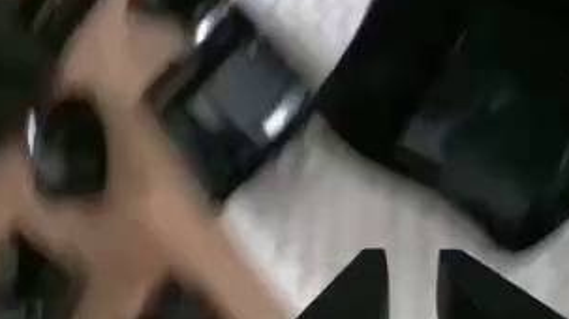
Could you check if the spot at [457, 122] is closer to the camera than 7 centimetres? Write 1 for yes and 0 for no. 0
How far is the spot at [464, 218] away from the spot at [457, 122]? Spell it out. three centimetres
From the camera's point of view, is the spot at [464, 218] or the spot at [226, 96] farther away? the spot at [226, 96]
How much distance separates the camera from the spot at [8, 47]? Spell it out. thirty-eight centimetres
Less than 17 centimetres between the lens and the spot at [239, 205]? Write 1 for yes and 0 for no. 0
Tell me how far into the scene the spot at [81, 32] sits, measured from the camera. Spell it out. fifty-five centimetres
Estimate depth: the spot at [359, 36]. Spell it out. nineteen centimetres
